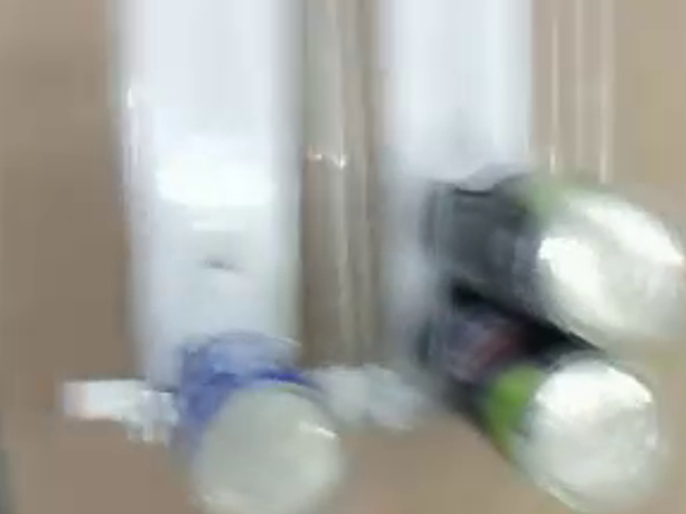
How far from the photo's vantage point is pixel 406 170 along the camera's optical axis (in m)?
0.405

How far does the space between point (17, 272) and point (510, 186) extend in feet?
0.719

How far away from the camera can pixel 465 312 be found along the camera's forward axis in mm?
367

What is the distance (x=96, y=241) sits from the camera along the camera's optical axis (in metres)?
0.381

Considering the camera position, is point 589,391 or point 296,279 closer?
point 589,391

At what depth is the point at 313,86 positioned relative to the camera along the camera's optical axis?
394 millimetres

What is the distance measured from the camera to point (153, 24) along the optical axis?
1.218ft

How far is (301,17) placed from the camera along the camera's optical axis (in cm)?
38.9

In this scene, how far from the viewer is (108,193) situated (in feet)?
1.247

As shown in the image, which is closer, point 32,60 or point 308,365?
point 32,60

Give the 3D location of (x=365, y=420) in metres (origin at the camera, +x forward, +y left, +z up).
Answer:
(0.422, -0.011, -0.080)

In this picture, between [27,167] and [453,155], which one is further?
[453,155]

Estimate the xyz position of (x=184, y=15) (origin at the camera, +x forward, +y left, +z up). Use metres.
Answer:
(0.374, 0.070, 0.109)

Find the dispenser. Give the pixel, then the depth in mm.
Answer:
(203, 122), 382 mm

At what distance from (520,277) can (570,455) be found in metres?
0.064

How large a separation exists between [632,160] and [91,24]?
0.914ft

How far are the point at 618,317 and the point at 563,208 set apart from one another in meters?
0.042

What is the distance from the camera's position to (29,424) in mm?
384
